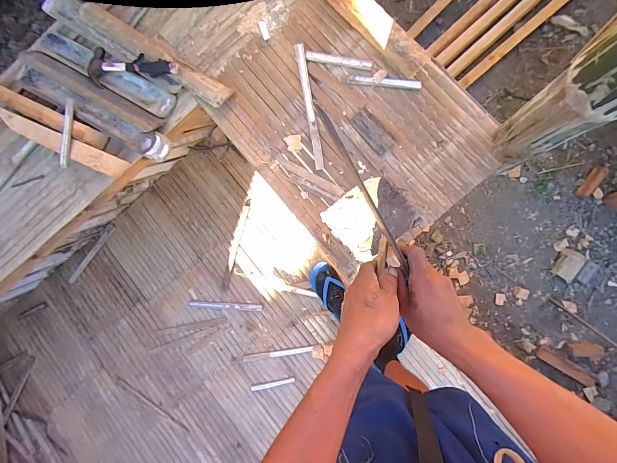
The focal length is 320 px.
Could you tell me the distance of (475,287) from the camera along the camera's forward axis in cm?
142.8

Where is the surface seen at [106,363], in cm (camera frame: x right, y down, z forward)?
(-84.1, 55.0, 131.7)

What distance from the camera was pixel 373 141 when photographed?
2.463ft

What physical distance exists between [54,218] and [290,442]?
992 millimetres

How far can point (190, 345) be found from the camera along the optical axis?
1270mm

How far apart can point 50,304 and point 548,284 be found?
86.63 inches

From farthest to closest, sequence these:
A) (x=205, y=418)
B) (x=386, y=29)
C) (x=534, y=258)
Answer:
(x=534, y=258)
(x=205, y=418)
(x=386, y=29)

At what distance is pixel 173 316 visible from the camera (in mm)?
1295

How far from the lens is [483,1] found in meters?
1.55

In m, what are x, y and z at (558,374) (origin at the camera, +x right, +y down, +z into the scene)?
(1.073, 0.616, 1.362)

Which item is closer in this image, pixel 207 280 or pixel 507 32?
pixel 207 280

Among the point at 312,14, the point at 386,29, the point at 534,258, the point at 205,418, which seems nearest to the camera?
the point at 386,29

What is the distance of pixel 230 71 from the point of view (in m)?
0.83

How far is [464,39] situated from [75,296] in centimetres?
214.1

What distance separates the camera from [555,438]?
0.925 ft

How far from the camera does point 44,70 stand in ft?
2.91

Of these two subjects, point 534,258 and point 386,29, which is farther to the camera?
point 534,258

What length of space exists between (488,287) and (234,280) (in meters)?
1.12

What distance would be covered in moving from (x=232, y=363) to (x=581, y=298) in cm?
151.1

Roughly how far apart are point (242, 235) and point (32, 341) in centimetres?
105.1

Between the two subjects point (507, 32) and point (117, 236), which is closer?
point (117, 236)

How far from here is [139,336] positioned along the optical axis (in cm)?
130.9

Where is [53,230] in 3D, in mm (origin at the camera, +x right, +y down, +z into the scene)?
(-718, -2, 892)
